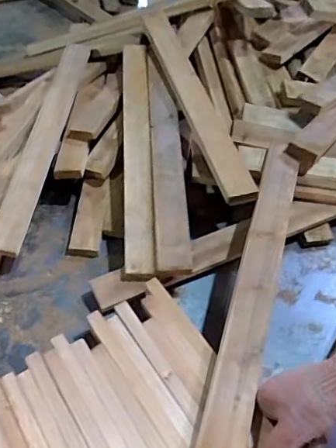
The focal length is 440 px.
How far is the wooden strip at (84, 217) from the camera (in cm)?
77.9
